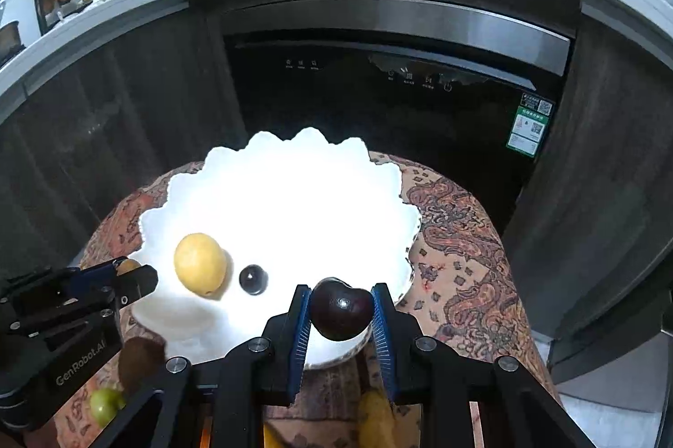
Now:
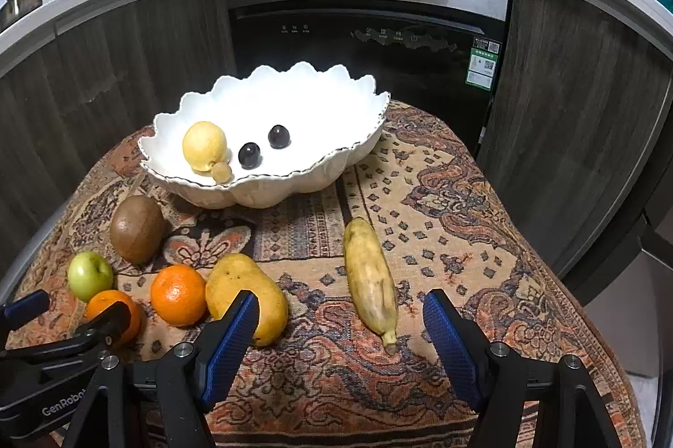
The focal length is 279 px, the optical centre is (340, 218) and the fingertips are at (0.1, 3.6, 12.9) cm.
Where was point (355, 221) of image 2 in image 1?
[371, 397]
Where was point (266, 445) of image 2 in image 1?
out of view
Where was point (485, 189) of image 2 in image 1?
[516, 315]
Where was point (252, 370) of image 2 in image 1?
out of view
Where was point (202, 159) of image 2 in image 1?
[197, 287]
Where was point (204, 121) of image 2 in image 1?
[197, 234]
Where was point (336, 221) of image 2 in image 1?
[351, 377]
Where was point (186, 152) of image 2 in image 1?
[179, 275]
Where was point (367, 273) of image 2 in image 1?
out of view
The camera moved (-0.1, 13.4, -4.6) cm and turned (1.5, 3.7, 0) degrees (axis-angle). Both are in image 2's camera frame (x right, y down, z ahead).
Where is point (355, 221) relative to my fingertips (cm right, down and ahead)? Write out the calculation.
Match in image 1: (371, 397)
Lens distortion: too large to triangulate
Estimated depth ~ 21.6 cm
Right of the camera = (x - centre x) * depth / focal length = (355 - 340) * 21.6 / 279 = 1.2 cm
Down from the camera = (y - centre y) * depth / focal length = (221 - 218) * 21.6 / 279 = 0.2 cm
Offset = (right, down, depth) - fingertips = (1.2, 0.2, 21.6) - (0.1, 3.6, 12.9) = (1.1, -3.4, 8.7) cm
Between the fingers? no
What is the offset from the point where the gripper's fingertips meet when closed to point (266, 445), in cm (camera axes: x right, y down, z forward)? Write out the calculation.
Match in image 1: out of view, so can't triangulate
Estimated depth ~ 11.9 cm
Right of the camera ~ -4.3 cm
Down from the camera ~ 13.4 cm
Offset = (right, down, depth) - fingertips = (-4.3, 13.4, 11.9) - (0.1, 3.6, 12.9) = (-4.4, 9.8, -1.0) cm
Between the fingers? no
